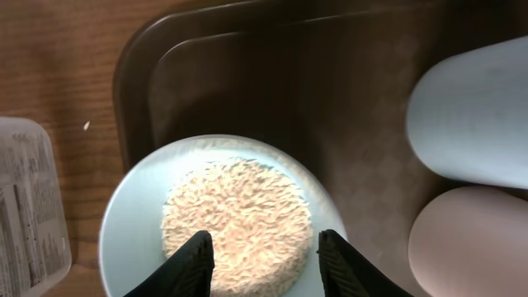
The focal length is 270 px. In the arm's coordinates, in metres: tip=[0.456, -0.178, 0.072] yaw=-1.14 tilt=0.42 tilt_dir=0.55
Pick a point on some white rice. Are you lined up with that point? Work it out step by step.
White rice: at (235, 199)
Going straight down, the gripper lands at: (269, 200)
Gap right in the picture ≈ -0.021 m
Gap up in the picture ≈ 0.001 m
Picture right, in the arm's axes = (cos(yaw), sin(yaw)) = (cos(-1.14), sin(-1.14)) = (0.418, -0.909)
Picture up, in the arm's axes = (-sin(yaw), cos(yaw)) = (0.909, 0.418)
Move = gap right × picture right + gap up × picture up = -0.021 × (0.418, -0.909) + 0.001 × (0.909, 0.418) = (-0.008, 0.020) m
New position = tip + move = (0.456, -0.178) + (-0.008, 0.020) = (0.448, -0.158) m
Length of the move = √((-0.008)² + 0.020²) = 0.022 m
Lined up (within 0.02 m)? 0.022 ≥ 0.02, so no
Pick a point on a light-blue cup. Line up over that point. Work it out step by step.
Light-blue cup: at (130, 252)
Going straight down, the gripper lands at: (269, 200)
Gap right in the picture ≈ -0.075 m
Gap up in the picture ≈ -0.026 m
Picture right, in the arm's axes = (cos(yaw), sin(yaw)) = (cos(-1.14), sin(-1.14)) = (0.418, -0.909)
Picture up, in the arm's axes = (-sin(yaw), cos(yaw)) = (0.909, 0.418)
Move = gap right × picture right + gap up × picture up = -0.075 × (0.418, -0.909) + (-0.026) × (0.909, 0.418) = (-0.055, 0.057) m
New position = tip + move = (0.456, -0.178) + (-0.055, 0.057) = (0.401, -0.121) m
Length of the move = √((-0.055)² + 0.057²) = 0.079 m
Already lined up (within 0.02 m)? 0.079 ≥ 0.02, so no
